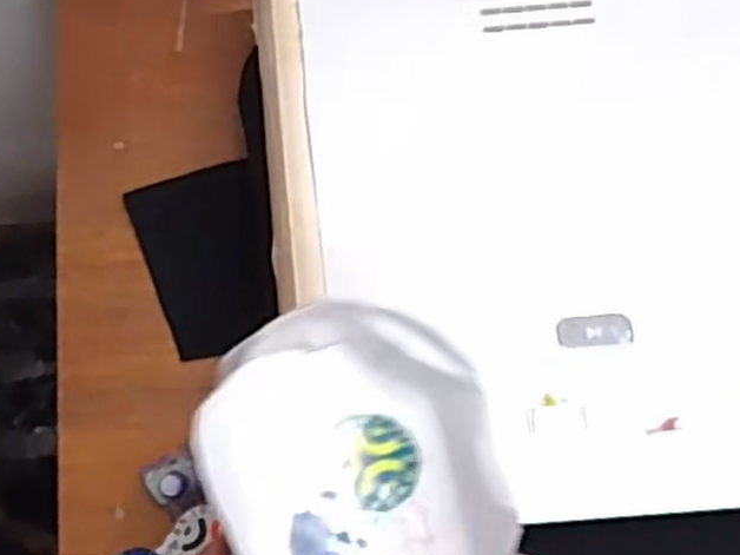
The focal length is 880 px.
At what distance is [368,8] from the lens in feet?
2.236

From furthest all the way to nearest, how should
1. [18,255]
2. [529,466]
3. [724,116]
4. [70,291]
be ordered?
[18,255] → [70,291] → [724,116] → [529,466]

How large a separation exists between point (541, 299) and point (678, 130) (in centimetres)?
16.6

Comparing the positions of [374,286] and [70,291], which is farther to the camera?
[70,291]

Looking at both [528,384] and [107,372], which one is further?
[107,372]

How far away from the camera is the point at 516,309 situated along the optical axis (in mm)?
611

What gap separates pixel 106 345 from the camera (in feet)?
2.427

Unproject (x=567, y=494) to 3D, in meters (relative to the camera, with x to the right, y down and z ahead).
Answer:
(0.123, 0.138, 0.565)

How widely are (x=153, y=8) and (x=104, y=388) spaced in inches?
15.58

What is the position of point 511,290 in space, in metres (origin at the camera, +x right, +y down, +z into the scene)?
(0.095, 0.010, 0.616)

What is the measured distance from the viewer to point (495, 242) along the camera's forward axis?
2.067 feet

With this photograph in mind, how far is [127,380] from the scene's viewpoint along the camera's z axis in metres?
0.727

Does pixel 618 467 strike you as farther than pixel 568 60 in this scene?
No

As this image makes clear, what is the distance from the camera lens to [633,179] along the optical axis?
0.652 metres

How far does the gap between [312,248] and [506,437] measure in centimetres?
18.2

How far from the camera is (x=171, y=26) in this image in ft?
2.879

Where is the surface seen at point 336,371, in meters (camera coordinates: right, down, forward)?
(-0.021, 0.056, 0.520)

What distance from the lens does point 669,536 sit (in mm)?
671

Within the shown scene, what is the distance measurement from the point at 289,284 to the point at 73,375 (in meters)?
0.230

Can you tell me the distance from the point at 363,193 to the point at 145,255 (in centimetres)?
25.6

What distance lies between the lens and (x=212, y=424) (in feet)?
1.527

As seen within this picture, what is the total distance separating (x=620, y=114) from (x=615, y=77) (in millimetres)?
30

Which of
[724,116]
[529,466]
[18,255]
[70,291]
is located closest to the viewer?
[529,466]
